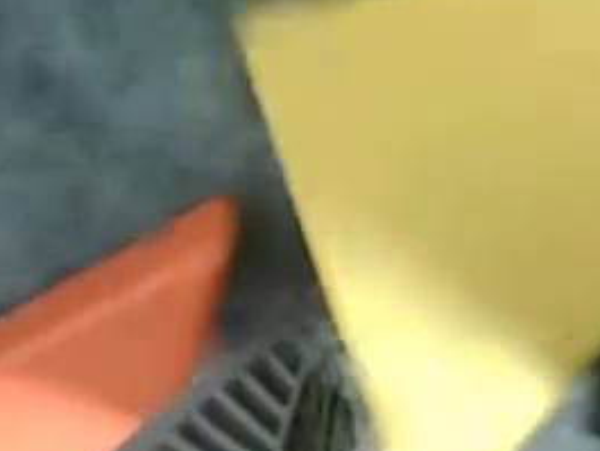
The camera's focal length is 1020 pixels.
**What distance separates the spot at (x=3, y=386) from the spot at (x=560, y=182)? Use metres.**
approx. 0.068 meters

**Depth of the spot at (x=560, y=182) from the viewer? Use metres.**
approx. 0.109 meters

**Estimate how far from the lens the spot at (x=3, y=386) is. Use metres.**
approx. 0.125 meters

